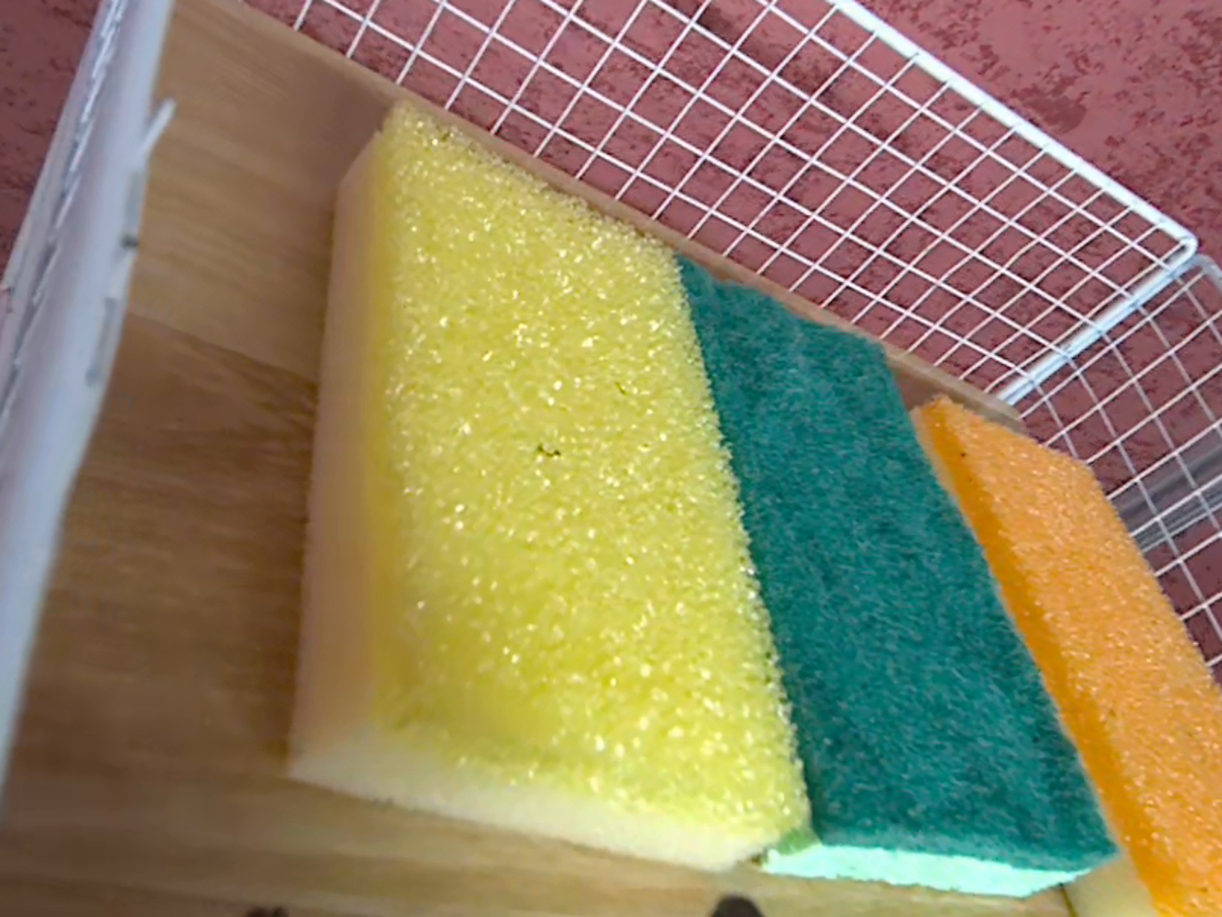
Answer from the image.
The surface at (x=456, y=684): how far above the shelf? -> 1.8 centimeters
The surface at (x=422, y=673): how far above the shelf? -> 1.8 centimeters
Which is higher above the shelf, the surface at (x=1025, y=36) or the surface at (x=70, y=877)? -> The surface at (x=1025, y=36)
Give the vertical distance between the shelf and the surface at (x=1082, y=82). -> 5.2 centimeters
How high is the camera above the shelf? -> 11.4 centimeters
